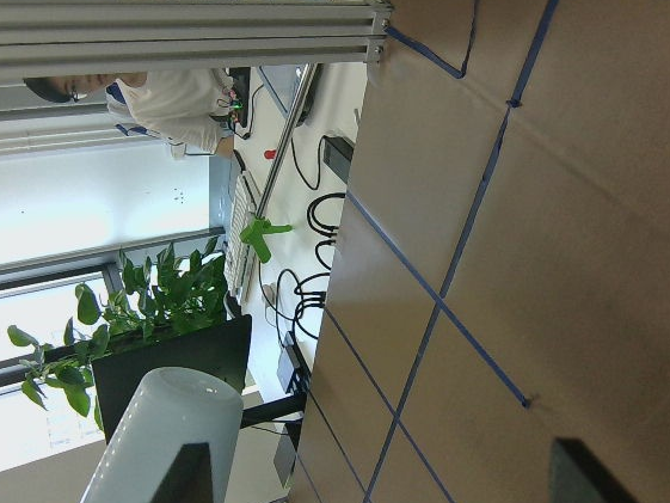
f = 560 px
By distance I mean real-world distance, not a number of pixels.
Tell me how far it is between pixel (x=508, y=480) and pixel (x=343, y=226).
around 41.0 cm
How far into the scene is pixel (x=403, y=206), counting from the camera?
around 68.7 cm
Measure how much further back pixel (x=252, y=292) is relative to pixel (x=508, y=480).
around 95.1 cm
